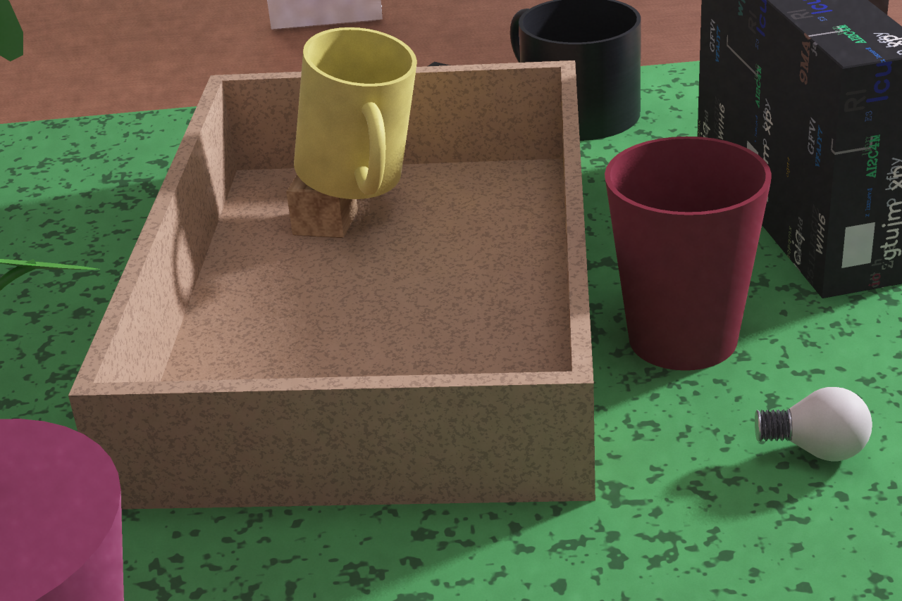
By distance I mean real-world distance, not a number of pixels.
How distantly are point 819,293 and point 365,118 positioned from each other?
30.1 cm

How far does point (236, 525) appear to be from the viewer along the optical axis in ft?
2.438

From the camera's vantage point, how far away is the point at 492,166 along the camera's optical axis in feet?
3.431

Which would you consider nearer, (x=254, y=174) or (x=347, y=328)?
(x=347, y=328)

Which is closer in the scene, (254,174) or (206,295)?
(206,295)

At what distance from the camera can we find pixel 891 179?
2.771ft

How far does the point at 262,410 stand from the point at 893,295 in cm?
40.0

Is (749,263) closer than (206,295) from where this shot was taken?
Yes

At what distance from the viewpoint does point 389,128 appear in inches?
36.41

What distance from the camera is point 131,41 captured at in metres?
3.094

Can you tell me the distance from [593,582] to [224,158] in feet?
1.541

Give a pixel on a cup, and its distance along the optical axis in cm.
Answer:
[686,251], 77.3 cm

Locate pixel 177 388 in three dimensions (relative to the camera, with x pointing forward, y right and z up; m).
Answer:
(0.719, -0.136, -0.044)

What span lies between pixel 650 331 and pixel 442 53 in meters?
2.179

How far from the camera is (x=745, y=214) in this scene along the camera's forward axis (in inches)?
30.24

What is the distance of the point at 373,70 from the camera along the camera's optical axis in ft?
3.170

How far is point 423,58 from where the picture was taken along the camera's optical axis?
9.585ft

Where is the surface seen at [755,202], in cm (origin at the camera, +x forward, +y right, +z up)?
(76.8, 16.1, 5.2)
